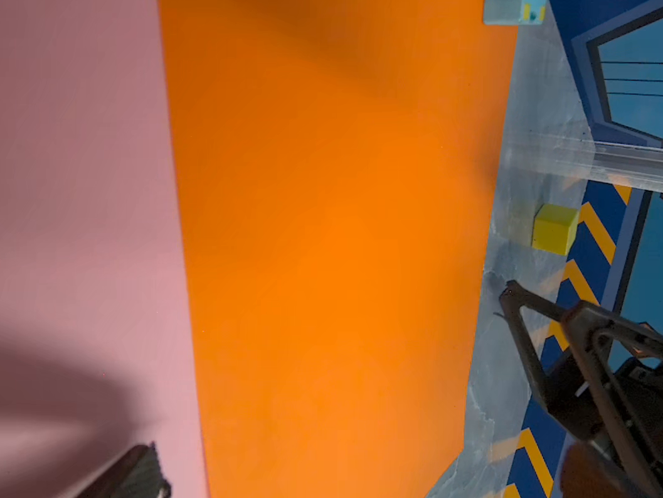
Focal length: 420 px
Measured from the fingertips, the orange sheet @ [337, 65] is 10 cm away.
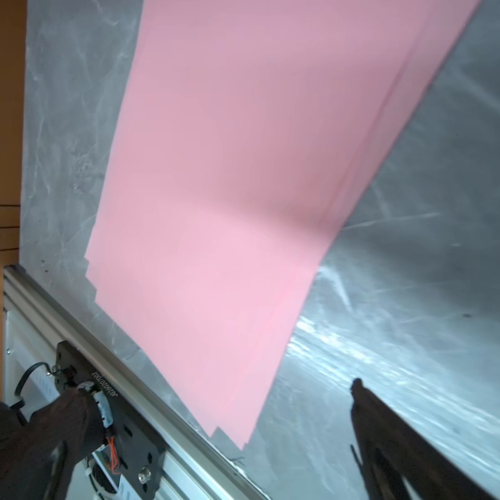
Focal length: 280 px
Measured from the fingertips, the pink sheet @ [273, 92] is 17 cm away.
